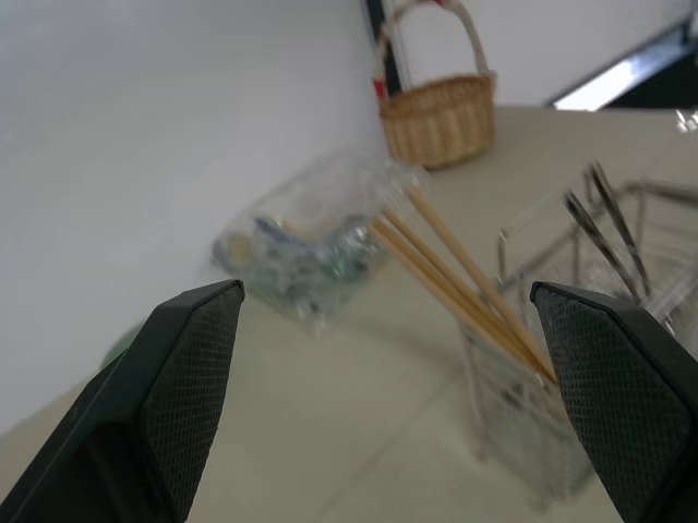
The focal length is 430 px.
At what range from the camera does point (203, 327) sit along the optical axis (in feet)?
0.256

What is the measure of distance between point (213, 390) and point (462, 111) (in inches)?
27.42

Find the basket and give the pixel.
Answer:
(544,435)

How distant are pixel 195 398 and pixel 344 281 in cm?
46.5

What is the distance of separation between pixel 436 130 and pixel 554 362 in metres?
0.656

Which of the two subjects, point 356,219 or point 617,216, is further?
point 356,219

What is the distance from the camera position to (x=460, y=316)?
0.258 m

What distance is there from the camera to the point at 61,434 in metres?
0.056

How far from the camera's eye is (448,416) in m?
0.377

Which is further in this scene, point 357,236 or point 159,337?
point 357,236

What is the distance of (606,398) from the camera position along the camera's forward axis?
7.5 centimetres

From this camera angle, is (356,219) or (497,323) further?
(356,219)

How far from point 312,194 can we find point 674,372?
23.26 inches

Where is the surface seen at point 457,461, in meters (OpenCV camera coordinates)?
(0.086, 0.161, 0.344)

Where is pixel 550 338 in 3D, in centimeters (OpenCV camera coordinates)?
(4.7, 1.8, 10.0)

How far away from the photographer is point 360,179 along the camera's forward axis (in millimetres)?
626

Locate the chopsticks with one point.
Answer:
(471, 264)

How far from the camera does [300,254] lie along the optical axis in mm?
573

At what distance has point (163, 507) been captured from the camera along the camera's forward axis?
0.064 m
